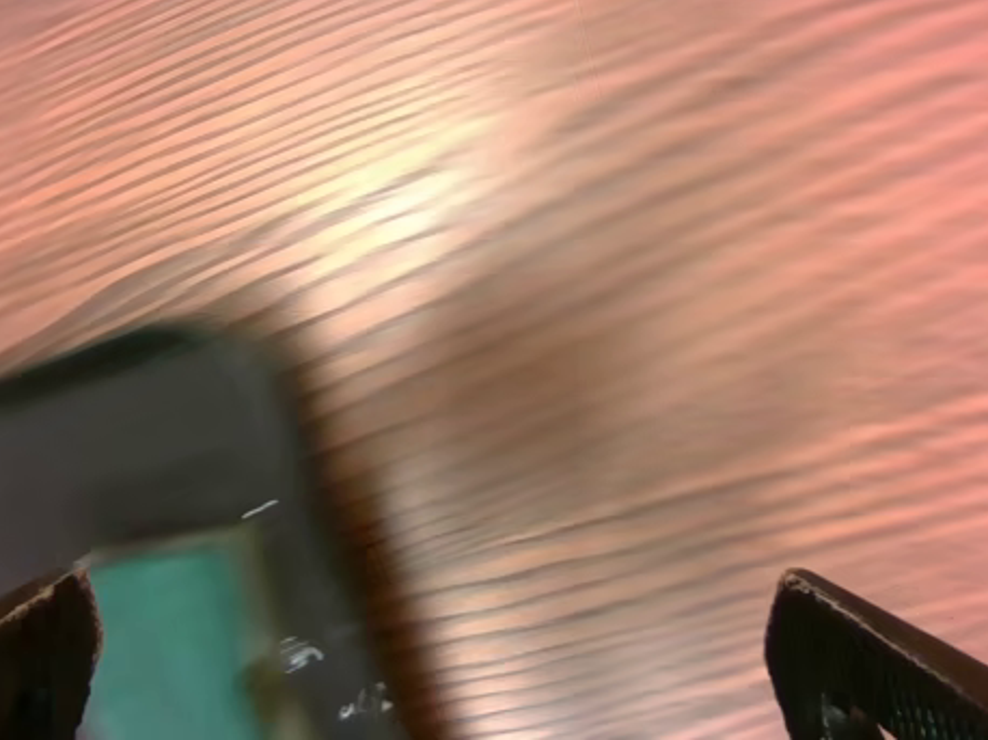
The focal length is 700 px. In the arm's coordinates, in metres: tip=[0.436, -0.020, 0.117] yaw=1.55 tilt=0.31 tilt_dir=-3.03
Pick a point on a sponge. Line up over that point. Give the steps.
Sponge: pixel (177, 633)
Going straight down, the gripper lands at: (448, 413)
Offset right in the image ~ -0.088 m
Offset up in the image ~ -0.075 m
Image right, in the arm's axes = (cos(yaw), sin(yaw)) = (cos(1.55), sin(1.55)) = (0.021, 1.000)
Image up, in the arm's axes = (-sin(yaw), cos(yaw)) = (-1.000, 0.021)
Move = offset right * image right + offset up * image up = -0.088 * (0.021, 1.000) + (-0.075) * (-1.000, 0.021) = (0.073, -0.090) m
Target = tip + move = (0.436, -0.020) + (0.073, -0.090) = (0.509, -0.110) m
Length of the move = sqrt(0.073**2 + (-0.090)**2) = 0.116 m
Lined up already (within 0.02 m)? 0.116 >= 0.02, so no
